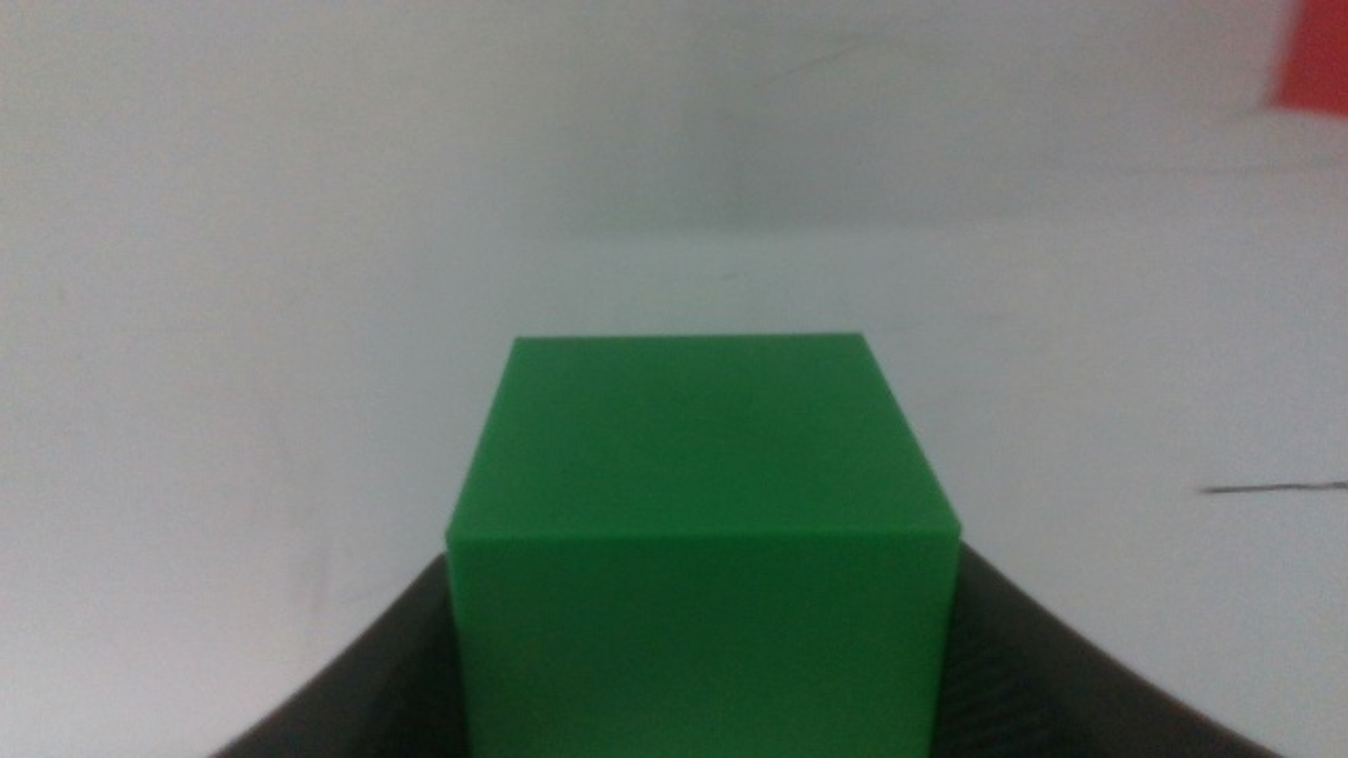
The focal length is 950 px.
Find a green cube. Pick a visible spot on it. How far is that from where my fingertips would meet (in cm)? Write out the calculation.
Where the fingertips would meet: at (705, 627), depth ≈ 11.9 cm
Green cube: at (704, 537), depth ≈ 9.7 cm
Ahead = object depth - fingertip depth = 9.7 - 11.9 = -2.2 cm
Right of the fingertips ≈ -0.1 cm
Down from the fingertips ≈ -1.5 cm
Total distance = sqrt(ahead^2 + right^2 + down^2) = sqrt((-2.2)^2 + (-0.1)^2 + (-1.5)^2) = 2.7 cm
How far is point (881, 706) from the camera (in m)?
0.105
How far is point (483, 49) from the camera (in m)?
0.172
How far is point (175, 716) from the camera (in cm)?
21.8
